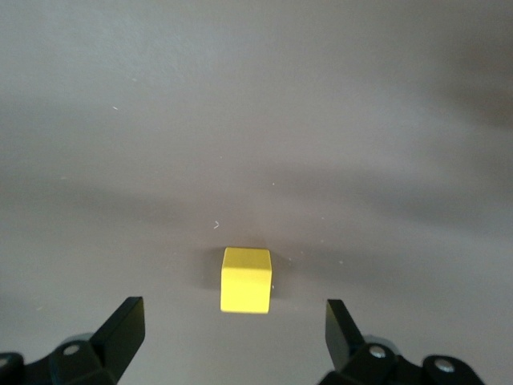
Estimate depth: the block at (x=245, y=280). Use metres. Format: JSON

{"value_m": 0.309}

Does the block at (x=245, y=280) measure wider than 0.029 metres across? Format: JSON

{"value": true}

